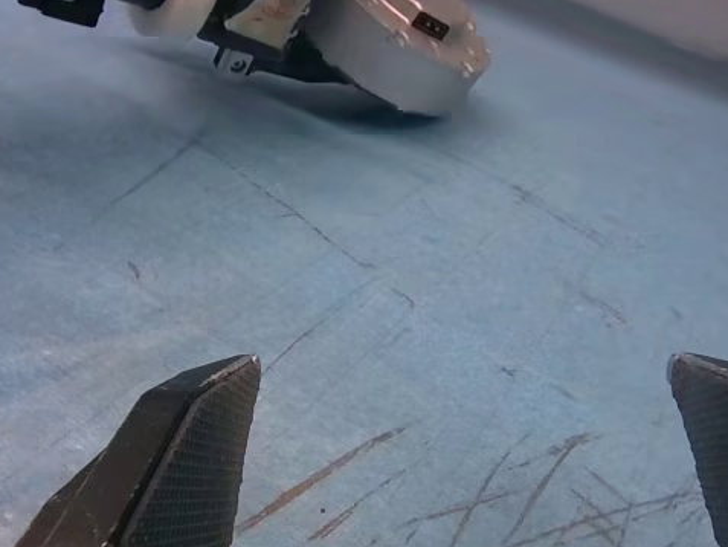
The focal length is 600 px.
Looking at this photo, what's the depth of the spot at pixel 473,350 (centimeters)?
17.3
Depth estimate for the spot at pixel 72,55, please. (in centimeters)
28.6
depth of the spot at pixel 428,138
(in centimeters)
27.8
